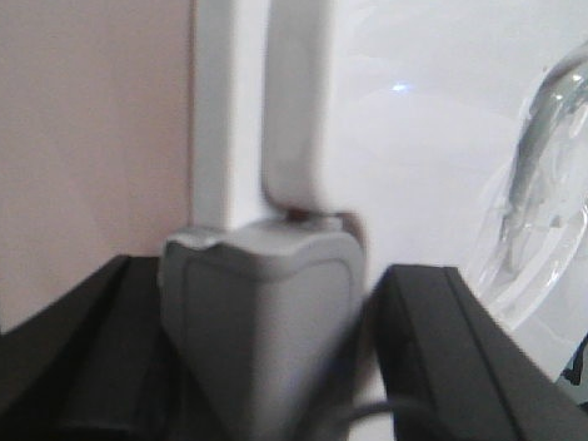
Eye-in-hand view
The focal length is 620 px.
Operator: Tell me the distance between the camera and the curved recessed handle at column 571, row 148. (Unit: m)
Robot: 0.197 meters
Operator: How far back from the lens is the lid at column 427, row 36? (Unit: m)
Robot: 0.104 meters
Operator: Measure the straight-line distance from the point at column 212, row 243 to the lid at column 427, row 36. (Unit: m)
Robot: 0.052 meters
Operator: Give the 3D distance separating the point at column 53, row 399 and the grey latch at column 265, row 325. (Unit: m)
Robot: 0.028 meters
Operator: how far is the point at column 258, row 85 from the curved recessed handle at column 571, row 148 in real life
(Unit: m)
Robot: 0.144 meters
